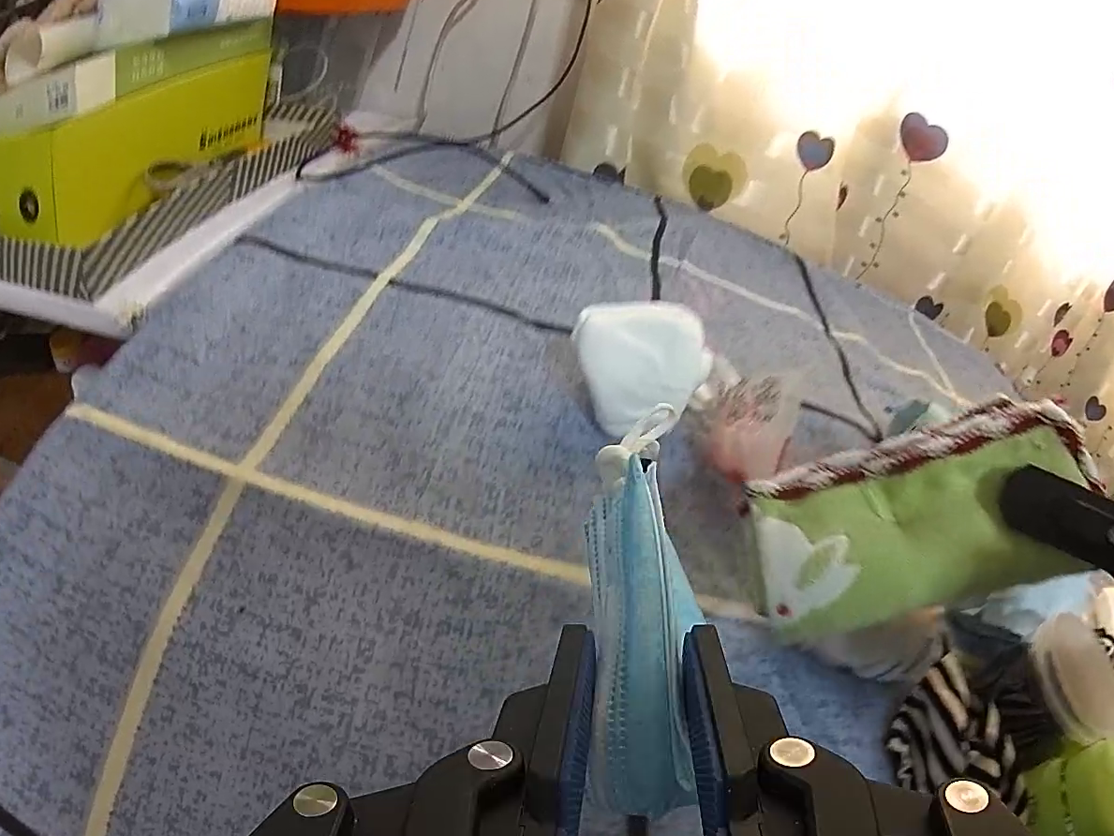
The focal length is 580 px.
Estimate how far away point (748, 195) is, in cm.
55.0
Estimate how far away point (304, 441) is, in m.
0.205
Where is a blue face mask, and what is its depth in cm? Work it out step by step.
Pixel: (644, 597)
Edge pixels: (594, 612), (699, 610)
Span in pixels = √((699 - 594)² + (612 - 610)²) = 105 px
Real span ≈ 2.3 cm
Depth = focal length × real span / span in pixels = 580 × 2.3 / 105 = 12.7 cm
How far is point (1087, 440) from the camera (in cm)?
83.9
